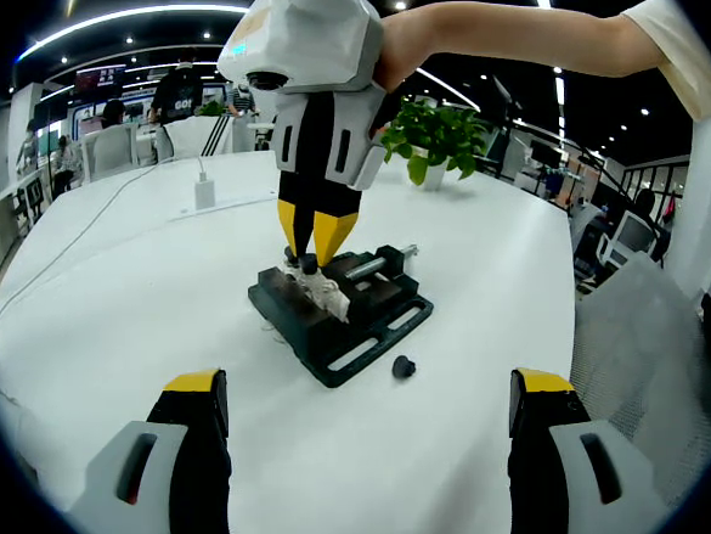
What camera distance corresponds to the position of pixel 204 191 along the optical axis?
390mm

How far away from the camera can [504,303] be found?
0.993 ft

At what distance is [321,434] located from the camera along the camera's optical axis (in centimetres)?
14.3

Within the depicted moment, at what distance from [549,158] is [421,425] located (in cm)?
516.6

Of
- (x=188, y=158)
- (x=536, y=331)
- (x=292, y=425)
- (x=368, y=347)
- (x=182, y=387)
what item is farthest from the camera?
(x=188, y=158)

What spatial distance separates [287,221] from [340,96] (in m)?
0.098

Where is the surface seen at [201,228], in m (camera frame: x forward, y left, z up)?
(0.352, 0.245, 0.061)

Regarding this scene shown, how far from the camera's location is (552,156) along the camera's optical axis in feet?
10.926

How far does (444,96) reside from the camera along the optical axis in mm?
4636

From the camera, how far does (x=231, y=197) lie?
1.561ft

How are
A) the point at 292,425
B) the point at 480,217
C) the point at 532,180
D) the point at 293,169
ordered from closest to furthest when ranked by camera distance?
the point at 292,425 < the point at 293,169 < the point at 480,217 < the point at 532,180

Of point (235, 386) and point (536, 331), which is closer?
point (235, 386)

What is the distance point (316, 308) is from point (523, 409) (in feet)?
0.487

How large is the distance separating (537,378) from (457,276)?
10.71 inches

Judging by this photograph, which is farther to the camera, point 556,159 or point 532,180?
point 532,180

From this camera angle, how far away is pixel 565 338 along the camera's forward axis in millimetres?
250

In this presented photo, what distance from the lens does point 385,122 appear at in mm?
137

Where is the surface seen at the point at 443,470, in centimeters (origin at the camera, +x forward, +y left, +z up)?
(12.5, -5.7, -13.7)

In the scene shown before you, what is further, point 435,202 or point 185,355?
point 435,202

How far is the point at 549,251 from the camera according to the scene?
0.527 meters

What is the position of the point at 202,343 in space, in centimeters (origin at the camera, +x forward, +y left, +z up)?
(18.5, 13.1, -6.5)

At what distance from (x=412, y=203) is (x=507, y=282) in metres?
0.326

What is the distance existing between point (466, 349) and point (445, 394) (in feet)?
0.202
